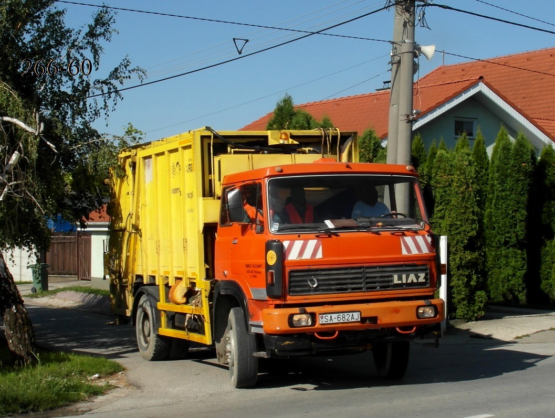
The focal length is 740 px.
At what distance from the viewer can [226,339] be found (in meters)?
9.02

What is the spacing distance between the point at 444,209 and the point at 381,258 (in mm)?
6306

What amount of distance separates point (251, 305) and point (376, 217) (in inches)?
68.9

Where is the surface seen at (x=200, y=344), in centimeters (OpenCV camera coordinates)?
(-129, 229, 1249)

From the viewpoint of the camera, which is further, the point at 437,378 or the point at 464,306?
the point at 464,306

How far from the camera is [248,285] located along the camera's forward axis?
833 centimetres

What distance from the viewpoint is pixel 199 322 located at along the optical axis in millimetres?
9914

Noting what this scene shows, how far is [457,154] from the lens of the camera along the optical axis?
14.1 meters

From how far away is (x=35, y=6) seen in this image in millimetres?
11430

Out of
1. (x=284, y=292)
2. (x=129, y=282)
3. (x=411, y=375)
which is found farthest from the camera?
(x=129, y=282)

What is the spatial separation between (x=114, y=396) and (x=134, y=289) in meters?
3.77

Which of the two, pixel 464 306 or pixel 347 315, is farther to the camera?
pixel 464 306

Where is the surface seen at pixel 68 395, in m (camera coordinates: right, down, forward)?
(-2.39, 2.13, 8.46)

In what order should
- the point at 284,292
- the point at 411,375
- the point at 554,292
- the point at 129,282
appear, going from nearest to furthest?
1. the point at 284,292
2. the point at 411,375
3. the point at 129,282
4. the point at 554,292

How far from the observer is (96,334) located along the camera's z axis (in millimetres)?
14859

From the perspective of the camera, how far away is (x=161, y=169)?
11234 millimetres

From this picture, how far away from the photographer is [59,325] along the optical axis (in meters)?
16.7

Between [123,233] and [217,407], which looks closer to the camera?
[217,407]

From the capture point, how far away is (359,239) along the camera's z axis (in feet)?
26.5

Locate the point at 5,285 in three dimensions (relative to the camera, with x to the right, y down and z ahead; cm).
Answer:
(-368, 104, 1002)

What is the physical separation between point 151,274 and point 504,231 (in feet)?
29.5

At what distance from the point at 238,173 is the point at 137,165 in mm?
3651

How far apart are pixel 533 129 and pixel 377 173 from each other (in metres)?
16.5
